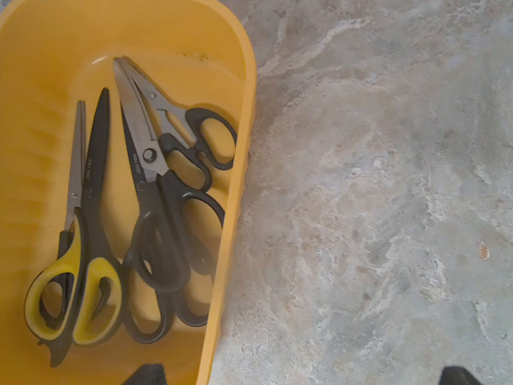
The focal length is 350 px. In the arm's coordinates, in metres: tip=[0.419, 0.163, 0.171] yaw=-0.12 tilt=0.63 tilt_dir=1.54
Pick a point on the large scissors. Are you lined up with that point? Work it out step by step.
Large scissors: pixel (80, 320)
Going straight down, the gripper lands at: (315, 295)
Offset right in the image ≈ -0.164 m
Offset up in the image ≈ -0.016 m
Image right, in the arm's axes = (cos(yaw), sin(yaw)) = (cos(-0.12), sin(-0.12)) = (0.993, -0.120)
Image up, in the arm's axes = (-sin(yaw), cos(yaw)) = (0.120, 0.993)
Move = offset right × image right + offset up × image up = -0.164 × (0.993, -0.120) + (-0.016) × (0.120, 0.993) = (-0.165, 0.004) m
Goal = tip + move = (0.419, 0.163) + (-0.165, 0.004) = (0.254, 0.167) m
Length of the move = √((-0.165)² + 0.004²) = 0.165 m
Lined up (within 0.02 m)? 0.165 ≥ 0.02, so no
